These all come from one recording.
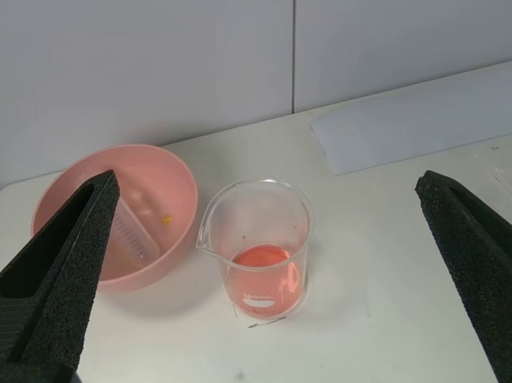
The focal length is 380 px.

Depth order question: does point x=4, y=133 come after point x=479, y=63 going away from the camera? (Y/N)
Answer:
N
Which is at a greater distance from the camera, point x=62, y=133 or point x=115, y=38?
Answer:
Point x=62, y=133
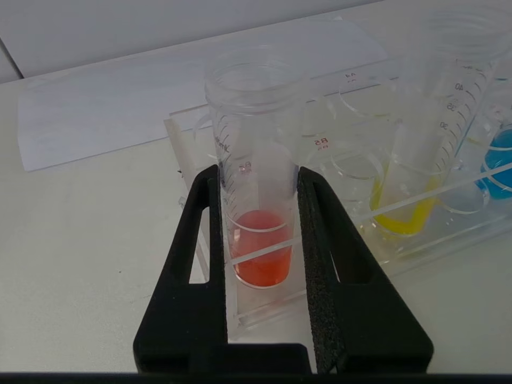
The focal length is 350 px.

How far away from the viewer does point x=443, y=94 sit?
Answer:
Roughly 0.12 metres
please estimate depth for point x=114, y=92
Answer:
Roughly 0.27 metres
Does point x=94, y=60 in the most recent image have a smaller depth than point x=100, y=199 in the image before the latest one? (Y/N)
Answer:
N
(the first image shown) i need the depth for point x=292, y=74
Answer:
Roughly 0.45 metres
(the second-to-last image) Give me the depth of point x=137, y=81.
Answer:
Roughly 0.40 metres
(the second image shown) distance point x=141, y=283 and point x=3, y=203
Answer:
Roughly 0.11 metres
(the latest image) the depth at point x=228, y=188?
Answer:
Roughly 0.12 metres
